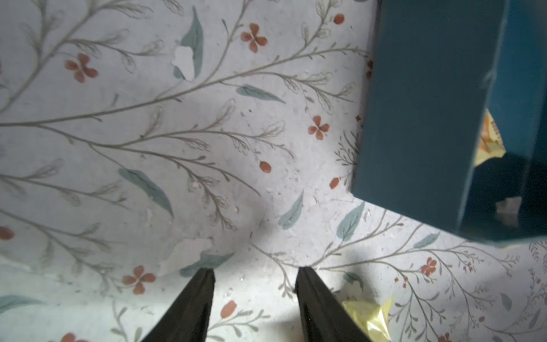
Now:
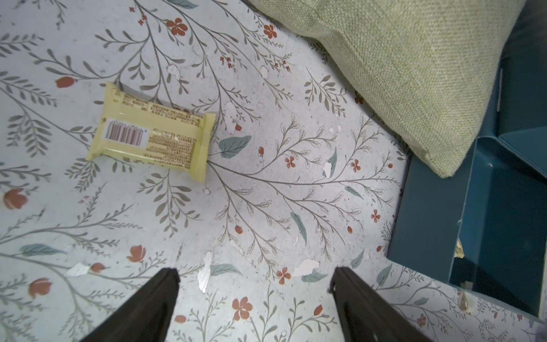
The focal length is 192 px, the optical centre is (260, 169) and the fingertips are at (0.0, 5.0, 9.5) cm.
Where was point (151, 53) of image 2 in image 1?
out of view
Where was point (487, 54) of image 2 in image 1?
out of view
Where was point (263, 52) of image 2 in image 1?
out of view
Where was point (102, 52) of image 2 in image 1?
out of view
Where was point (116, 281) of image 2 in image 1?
out of view
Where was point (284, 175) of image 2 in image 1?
[77, 100]
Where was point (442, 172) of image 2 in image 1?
out of view
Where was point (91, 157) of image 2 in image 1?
out of view
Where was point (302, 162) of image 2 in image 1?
[113, 62]
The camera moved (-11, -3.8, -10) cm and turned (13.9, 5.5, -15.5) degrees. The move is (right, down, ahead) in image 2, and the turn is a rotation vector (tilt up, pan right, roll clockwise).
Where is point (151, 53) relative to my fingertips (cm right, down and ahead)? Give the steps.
In image 1: out of view, so can't triangulate
Depth by eye ≈ 15.6 cm
Right of the camera ≈ -8.9 cm
Down from the camera ≈ -8.9 cm
Offset = (right, down, depth) − fingertips = (-8.9, -8.9, 15.6) − (0.0, 5.0, 9.5) = (-8.9, -13.9, 6.1) cm
Between the fingers? no
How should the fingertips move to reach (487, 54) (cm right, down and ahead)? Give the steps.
In image 1: out of view, so can't triangulate
Depth by eye ≈ 13.8 cm
Right of the camera ≈ 16.4 cm
Down from the camera ≈ -7.7 cm
Offset = (right, down, depth) − fingertips = (16.4, -7.7, 13.8) − (0.0, 5.0, 9.5) = (16.4, -12.7, 4.3) cm
Between the fingers? no
